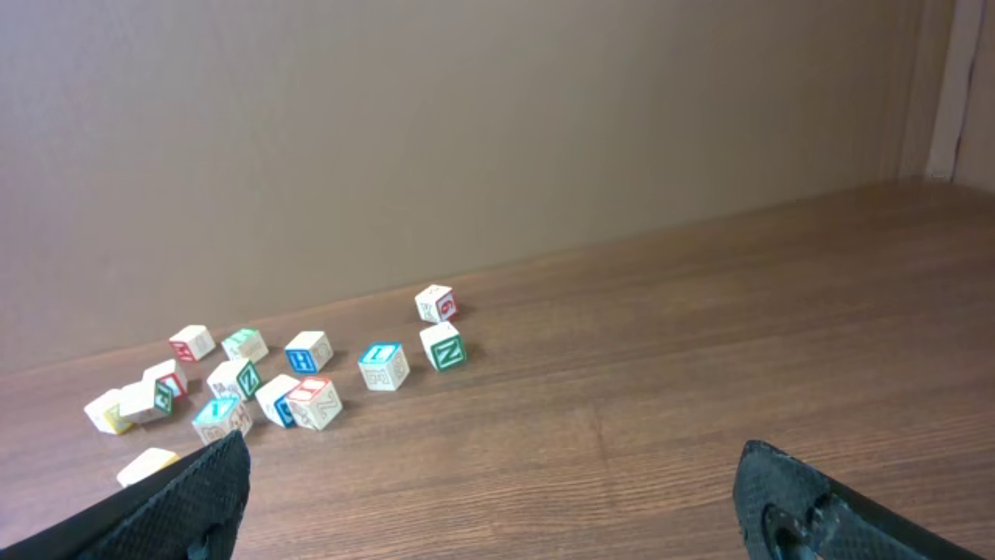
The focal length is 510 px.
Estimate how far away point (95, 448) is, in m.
0.46
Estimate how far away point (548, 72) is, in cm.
55.4
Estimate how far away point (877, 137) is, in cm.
59.9
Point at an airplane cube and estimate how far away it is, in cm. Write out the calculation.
Pixel: (384, 367)
Edge pixels: (359, 366), (408, 366)
Size in pixels = 408 - 359 = 49 px
True size ≈ 4.2 cm
Distance = focal length · true size / size in pixels = 510 · 4.2 / 49 = 43.7 cm
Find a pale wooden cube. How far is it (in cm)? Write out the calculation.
Pixel: (313, 399)
Edge pixels: (303, 382), (325, 425)
Size in pixels = √((325 - 303)² + (425 - 382)²) = 48 px
True size ≈ 4.0 cm
Distance = focal length · true size / size in pixels = 510 · 4.0 / 48 = 42.5 cm
